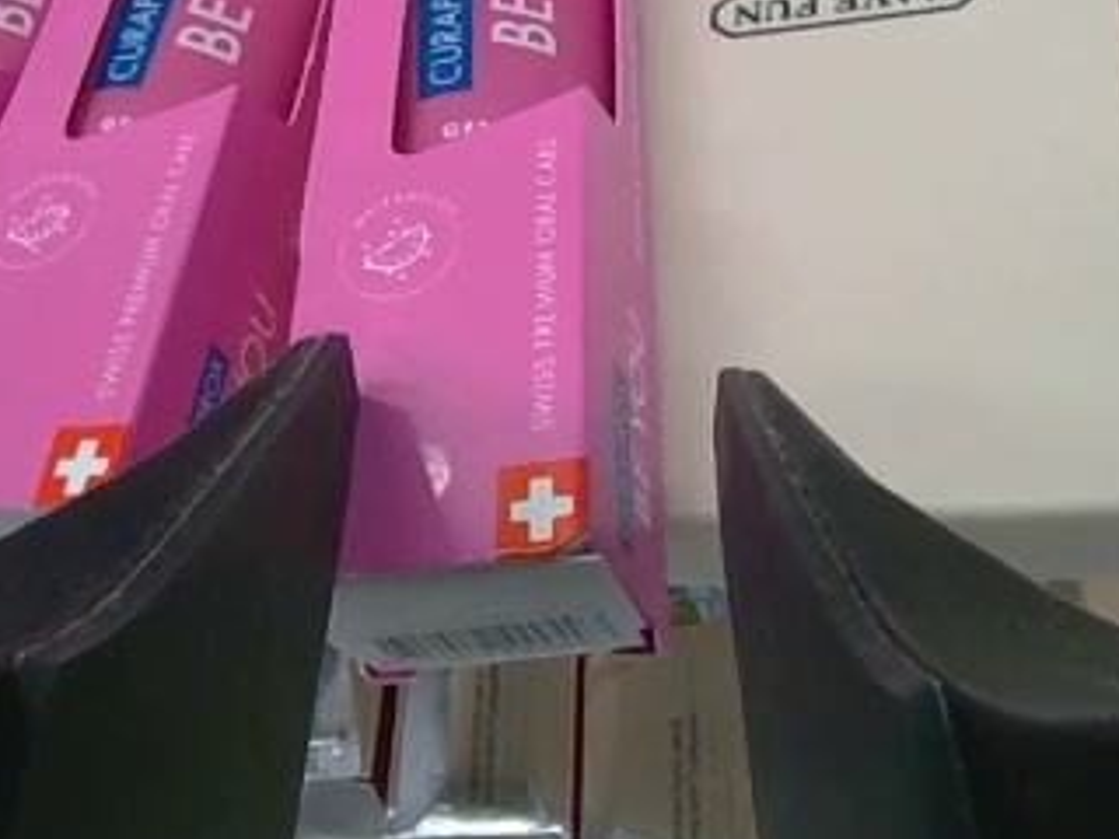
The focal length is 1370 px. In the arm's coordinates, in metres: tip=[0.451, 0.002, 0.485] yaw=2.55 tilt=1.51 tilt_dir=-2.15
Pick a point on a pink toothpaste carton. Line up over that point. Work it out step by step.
Pink toothpaste carton: pixel (113, 295)
Where the gripper would land: (534, 398)
Gap right in the picture ~ -0.054 m
Gap up in the picture ~ 0.020 m
Picture right, in the arm's axes = (cos(yaw), sin(yaw)) = (cos(2.55), sin(2.55)) = (-0.830, 0.558)
Picture up, in the arm's axes = (-sin(yaw), cos(yaw)) = (-0.558, -0.830)
Move = gap right * picture right + gap up * picture up = -0.054 * (-0.830, 0.558) + 0.020 * (-0.558, -0.830) = (0.034, -0.047) m
Target = tip + move = (0.451, 0.002) + (0.034, -0.047) = (0.485, -0.045) m
Distance to move = sqrt(0.034**2 + (-0.047)**2) = 0.058 m
Already lined up (within 0.02 m)? 0.058 >= 0.02, so no
